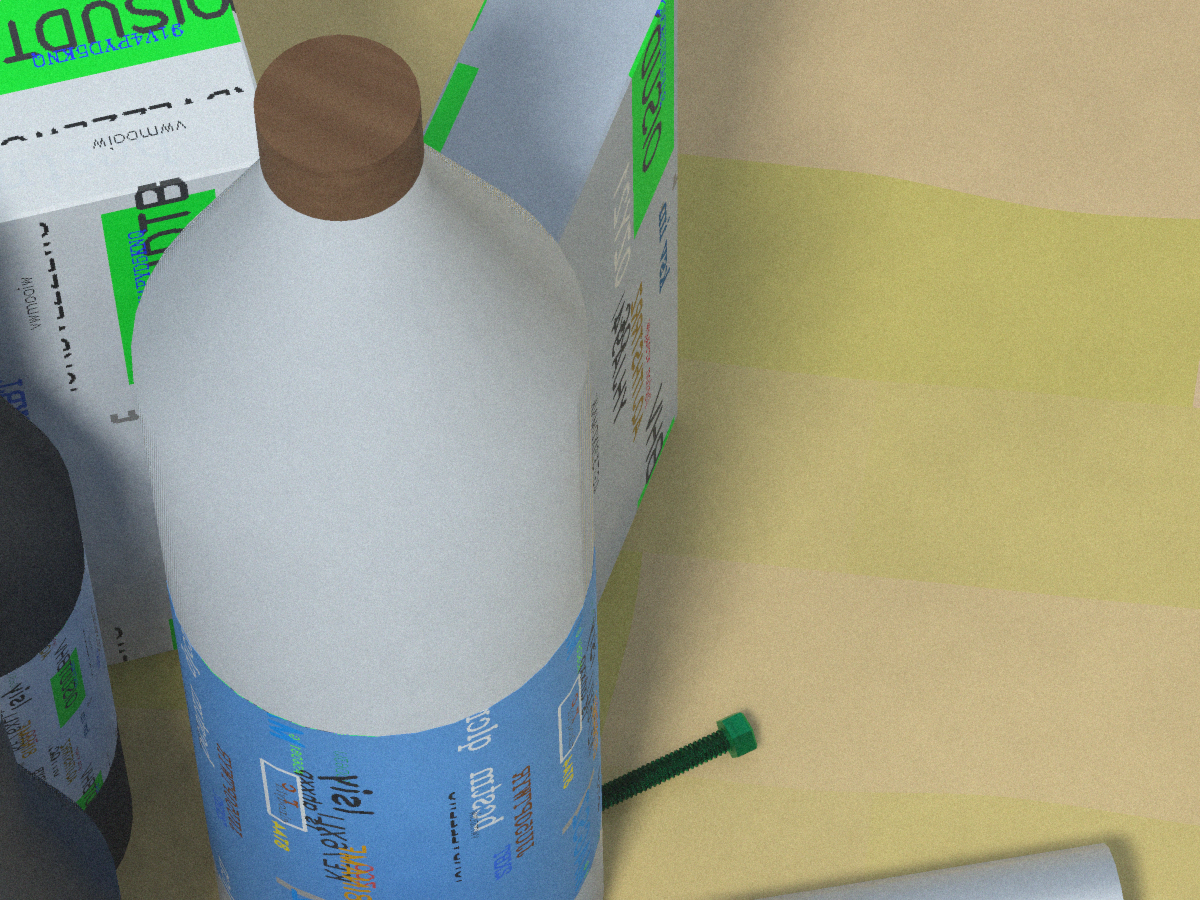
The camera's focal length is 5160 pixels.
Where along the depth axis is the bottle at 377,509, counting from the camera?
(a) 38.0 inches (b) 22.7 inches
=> a
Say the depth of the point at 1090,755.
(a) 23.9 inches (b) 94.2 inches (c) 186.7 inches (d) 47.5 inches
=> d
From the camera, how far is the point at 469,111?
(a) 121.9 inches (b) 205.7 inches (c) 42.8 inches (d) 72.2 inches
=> c
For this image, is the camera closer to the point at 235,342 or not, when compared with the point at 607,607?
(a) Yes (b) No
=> a
